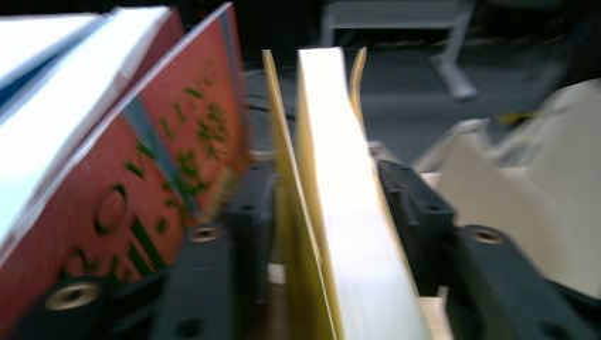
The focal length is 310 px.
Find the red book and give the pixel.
<143, 176>
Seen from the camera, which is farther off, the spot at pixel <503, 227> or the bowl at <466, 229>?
bowl not visible
